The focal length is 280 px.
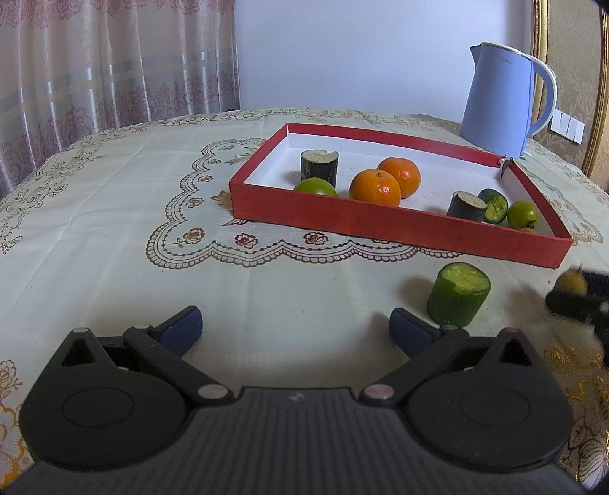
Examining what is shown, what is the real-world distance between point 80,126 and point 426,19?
1216mm

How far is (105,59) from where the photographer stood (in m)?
0.578

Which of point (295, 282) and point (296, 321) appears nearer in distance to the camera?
point (296, 321)

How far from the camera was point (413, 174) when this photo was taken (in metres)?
0.250

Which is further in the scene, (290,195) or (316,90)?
(316,90)

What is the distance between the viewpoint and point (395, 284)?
0.179m

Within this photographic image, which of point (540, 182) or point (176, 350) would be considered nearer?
point (176, 350)

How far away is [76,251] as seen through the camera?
19.5cm

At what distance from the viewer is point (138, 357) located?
3.01 inches

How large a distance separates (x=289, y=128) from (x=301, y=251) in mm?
217

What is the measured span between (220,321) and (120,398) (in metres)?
0.104

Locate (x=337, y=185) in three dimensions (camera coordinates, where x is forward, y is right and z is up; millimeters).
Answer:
(281, 38, 57)

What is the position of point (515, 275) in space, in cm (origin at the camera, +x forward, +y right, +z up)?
(18.2, 17.6, -2.7)

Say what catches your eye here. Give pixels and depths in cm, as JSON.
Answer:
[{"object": "cream embroidered tablecloth", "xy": [114, 229], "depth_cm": 22.2}, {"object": "pale blue electric kettle", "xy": [502, 101], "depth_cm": 39.3}]

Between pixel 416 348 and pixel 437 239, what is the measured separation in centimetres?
11.6

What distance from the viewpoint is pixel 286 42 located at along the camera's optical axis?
3.179ft

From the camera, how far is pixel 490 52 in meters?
0.363

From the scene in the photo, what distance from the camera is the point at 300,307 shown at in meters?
0.163
